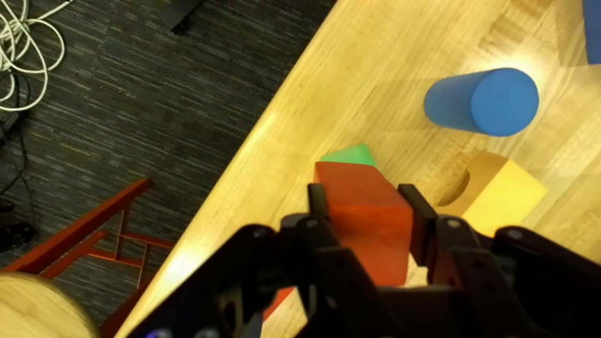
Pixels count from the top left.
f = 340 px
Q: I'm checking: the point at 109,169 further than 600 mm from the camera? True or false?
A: True.
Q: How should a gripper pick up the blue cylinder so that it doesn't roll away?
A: Close the fingers evenly on opposite sides of its curved surface and hold it firmly before lifting.
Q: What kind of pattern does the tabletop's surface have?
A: Light wood grain
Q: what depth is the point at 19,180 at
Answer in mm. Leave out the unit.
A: 1242
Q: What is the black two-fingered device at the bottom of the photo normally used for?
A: It is used to grip and pick up objects.
